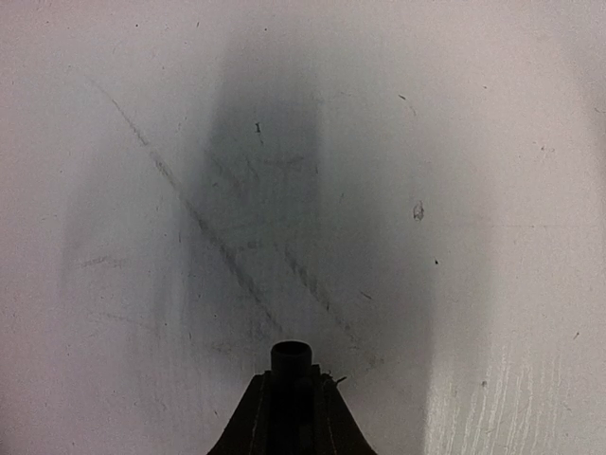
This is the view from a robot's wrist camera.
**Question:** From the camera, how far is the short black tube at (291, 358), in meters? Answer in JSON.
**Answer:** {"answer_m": 0.082}

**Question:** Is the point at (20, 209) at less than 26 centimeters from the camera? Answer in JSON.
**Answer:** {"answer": true}

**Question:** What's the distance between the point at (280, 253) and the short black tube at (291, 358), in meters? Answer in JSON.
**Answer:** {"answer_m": 0.036}

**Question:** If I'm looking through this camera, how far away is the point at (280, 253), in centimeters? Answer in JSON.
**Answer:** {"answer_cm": 10.6}

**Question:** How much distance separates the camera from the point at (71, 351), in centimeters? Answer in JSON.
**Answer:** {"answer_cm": 11.0}

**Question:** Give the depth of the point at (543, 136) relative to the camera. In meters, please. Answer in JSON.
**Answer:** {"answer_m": 0.101}

